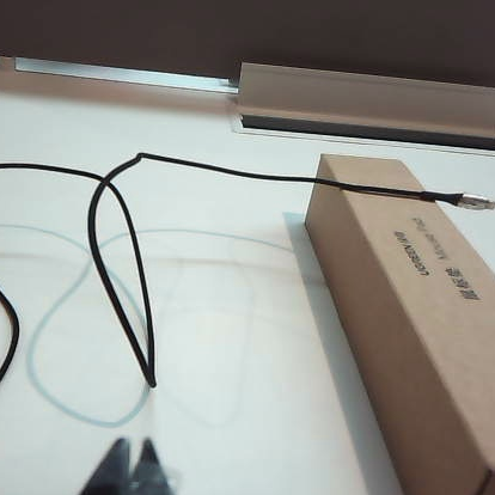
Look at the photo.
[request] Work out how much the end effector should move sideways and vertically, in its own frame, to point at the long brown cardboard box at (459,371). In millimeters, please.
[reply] 126 right, 85 down
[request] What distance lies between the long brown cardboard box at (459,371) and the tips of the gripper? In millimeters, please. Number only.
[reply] 192
